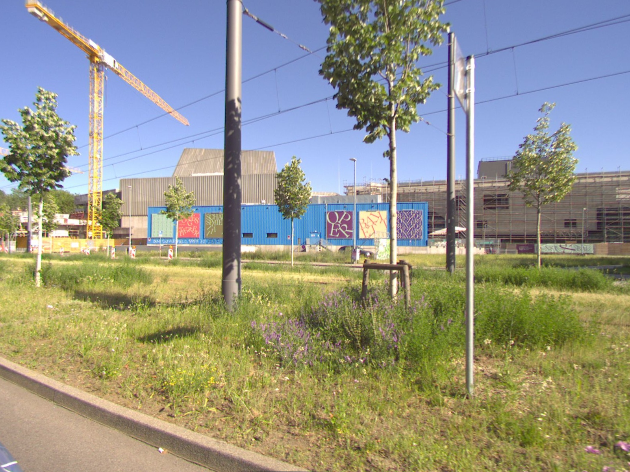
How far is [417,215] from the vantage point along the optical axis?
61904mm

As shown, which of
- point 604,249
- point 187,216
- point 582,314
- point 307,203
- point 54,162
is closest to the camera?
point 582,314

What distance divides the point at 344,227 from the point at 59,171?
53339mm

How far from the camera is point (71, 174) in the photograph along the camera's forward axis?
11684 mm

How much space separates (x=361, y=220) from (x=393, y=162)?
58.2m

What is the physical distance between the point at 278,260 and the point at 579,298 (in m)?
31.2

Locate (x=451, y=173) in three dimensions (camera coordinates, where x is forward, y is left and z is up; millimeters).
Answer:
(16380, -5507, 2472)

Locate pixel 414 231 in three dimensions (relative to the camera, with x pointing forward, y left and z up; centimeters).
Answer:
(6188, -1535, 75)

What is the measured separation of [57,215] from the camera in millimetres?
39038

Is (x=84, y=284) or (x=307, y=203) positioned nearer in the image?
(x=84, y=284)

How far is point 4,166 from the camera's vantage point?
1105 centimetres

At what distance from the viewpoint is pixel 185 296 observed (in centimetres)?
1044

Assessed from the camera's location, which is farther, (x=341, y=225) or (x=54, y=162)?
(x=341, y=225)

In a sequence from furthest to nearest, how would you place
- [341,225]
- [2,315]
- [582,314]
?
[341,225], [2,315], [582,314]

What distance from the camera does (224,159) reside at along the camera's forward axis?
7.24m

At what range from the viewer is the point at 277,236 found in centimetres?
6574

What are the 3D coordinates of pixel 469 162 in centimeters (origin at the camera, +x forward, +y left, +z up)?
(354, -135, 63)

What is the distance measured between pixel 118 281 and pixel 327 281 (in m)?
7.22

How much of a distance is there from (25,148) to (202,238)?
58344mm

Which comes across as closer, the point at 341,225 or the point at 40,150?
the point at 40,150

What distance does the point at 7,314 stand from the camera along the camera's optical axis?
283 inches

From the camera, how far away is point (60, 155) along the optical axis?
11.4m

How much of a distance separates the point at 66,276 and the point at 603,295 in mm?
15520
